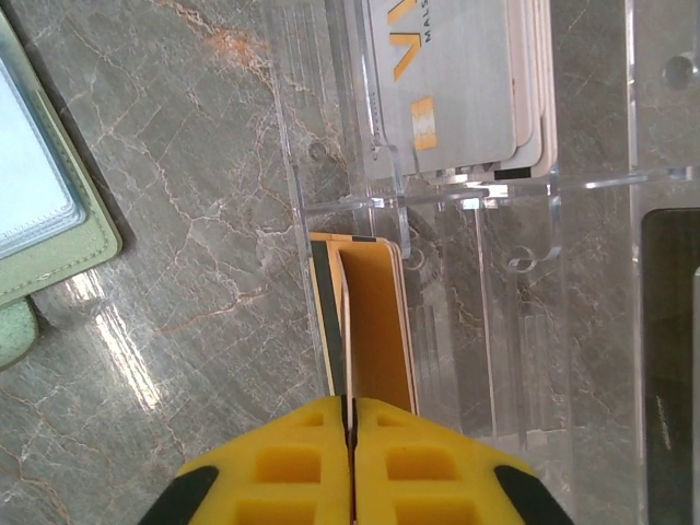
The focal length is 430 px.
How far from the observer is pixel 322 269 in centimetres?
13.7

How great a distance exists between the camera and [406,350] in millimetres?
101

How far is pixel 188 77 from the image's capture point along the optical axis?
14.1 centimetres

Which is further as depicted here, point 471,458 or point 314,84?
point 314,84

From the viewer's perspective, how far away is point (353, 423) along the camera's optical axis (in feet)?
0.26

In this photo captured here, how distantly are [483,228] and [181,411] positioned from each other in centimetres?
13.1

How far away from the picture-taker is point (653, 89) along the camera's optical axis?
147 mm

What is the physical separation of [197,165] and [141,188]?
0.069 ft

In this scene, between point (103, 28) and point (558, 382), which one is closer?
point (103, 28)

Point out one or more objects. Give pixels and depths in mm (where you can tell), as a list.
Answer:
- flat gold card (376, 329): 107 mm
- clear acrylic stand (482, 272)

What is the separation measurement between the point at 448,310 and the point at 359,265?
0.06 meters

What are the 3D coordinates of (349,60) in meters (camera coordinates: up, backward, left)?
(0.066, -0.141, 0.002)

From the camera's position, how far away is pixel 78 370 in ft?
0.51

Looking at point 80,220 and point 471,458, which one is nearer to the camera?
point 471,458

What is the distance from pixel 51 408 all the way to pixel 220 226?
0.10 meters

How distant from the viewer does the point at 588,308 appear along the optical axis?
0.518 ft

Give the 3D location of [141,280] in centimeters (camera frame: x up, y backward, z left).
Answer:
(-0.8, -15.2, 7.6)

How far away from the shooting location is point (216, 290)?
0.502 feet
